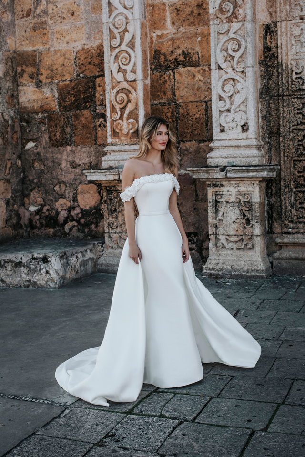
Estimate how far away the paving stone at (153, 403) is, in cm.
278.9
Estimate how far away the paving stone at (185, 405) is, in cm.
273.2
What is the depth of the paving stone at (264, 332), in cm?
393.0
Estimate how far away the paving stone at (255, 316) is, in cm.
429.3
